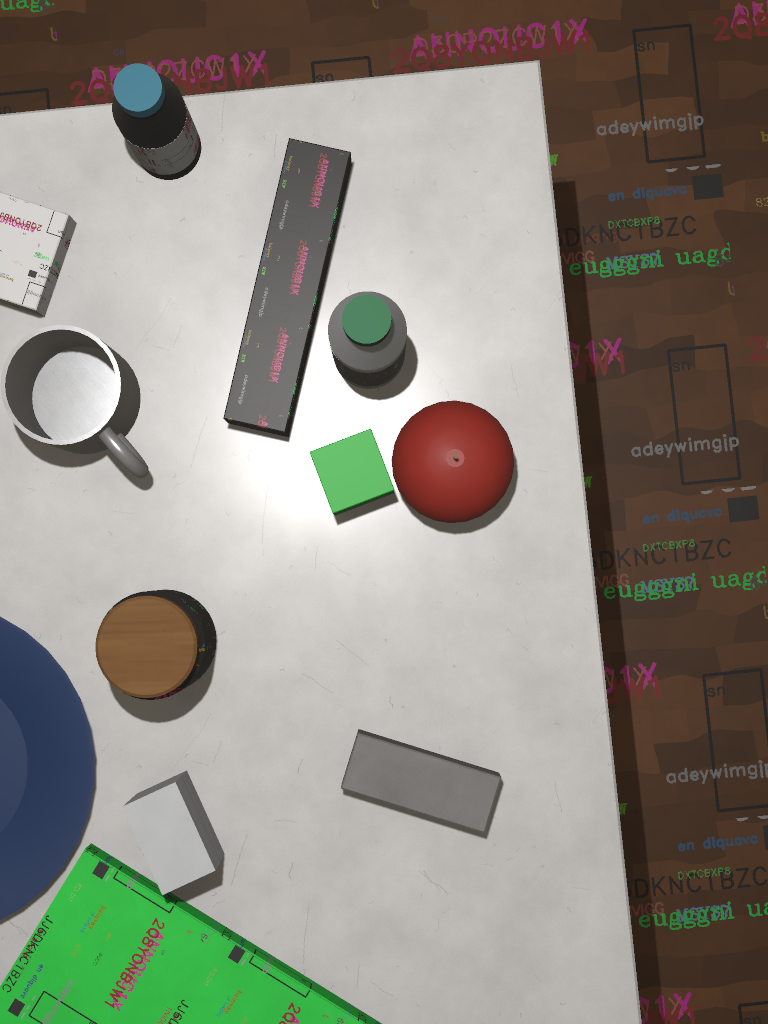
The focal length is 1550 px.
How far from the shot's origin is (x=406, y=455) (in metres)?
1.02

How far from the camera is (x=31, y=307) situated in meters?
1.06

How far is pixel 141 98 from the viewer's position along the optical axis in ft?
3.14

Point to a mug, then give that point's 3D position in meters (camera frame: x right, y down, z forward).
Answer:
(73,393), at (-0.217, -0.083, 1.083)

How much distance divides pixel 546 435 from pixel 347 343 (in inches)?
7.50

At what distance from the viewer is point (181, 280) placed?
1090mm

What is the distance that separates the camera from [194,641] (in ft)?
3.23

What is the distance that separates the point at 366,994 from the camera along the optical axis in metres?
1.07

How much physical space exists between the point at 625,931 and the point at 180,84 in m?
1.13

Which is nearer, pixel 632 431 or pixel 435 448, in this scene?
pixel 435 448

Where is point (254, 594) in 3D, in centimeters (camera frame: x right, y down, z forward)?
(-9.0, 5.8, 108.2)

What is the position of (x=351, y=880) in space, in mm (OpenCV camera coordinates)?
(-23, 256, 1075)

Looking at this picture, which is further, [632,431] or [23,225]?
[632,431]

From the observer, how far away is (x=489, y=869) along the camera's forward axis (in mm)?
1075

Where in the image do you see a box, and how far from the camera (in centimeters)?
(288,287), 105.3 centimeters

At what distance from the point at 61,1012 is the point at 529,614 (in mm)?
418

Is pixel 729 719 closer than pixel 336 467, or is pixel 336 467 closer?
pixel 336 467

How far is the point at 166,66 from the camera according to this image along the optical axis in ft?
5.85

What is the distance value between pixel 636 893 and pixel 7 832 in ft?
2.93
